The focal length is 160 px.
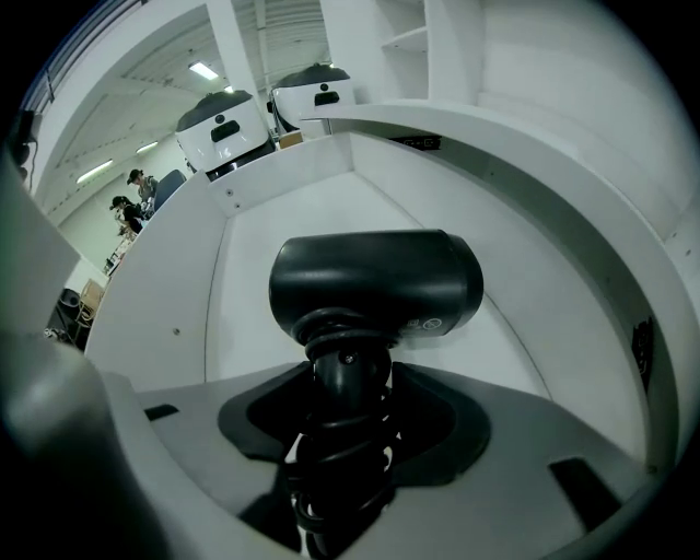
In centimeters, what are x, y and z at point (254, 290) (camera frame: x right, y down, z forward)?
(-11.0, 1.2, 17.1)

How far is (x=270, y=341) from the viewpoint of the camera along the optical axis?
0.137 meters

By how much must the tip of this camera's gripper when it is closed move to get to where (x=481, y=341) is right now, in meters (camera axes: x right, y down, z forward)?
(0.118, 0.000, 0.007)

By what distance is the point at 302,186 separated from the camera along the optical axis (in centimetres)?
28.8

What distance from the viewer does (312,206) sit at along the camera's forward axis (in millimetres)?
245

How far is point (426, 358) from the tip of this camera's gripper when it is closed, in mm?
67

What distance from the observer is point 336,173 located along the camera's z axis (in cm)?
29.2

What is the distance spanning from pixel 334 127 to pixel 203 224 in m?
0.273

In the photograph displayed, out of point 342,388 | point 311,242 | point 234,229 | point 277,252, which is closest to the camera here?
point 342,388

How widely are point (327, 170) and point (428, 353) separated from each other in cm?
33.4

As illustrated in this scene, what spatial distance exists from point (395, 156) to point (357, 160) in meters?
0.134

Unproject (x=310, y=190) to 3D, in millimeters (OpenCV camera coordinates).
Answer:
(-75, -163, 276)

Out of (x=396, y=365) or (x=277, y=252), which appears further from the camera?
(x=277, y=252)

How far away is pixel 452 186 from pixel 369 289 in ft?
0.383

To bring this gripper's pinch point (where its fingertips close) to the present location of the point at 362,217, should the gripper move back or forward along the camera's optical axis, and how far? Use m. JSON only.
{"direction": "forward", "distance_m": 0.107}

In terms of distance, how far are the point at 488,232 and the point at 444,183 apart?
0.056 m

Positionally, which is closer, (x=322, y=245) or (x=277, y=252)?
(x=322, y=245)

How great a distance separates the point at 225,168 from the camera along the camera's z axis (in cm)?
69.0

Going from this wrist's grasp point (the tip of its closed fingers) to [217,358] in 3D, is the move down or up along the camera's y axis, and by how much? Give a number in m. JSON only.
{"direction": "down", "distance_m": 0.028}

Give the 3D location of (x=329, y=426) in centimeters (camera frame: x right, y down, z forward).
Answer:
(-1.1, 7.5, 6.8)

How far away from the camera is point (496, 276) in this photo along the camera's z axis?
0.107m

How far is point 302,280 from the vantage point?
8.2cm

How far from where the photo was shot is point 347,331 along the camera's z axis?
74 mm

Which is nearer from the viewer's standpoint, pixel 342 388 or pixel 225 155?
pixel 342 388

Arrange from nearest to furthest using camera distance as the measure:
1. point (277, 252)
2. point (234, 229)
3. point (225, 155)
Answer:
point (277, 252) → point (234, 229) → point (225, 155)

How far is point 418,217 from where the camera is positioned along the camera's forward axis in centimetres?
18.2
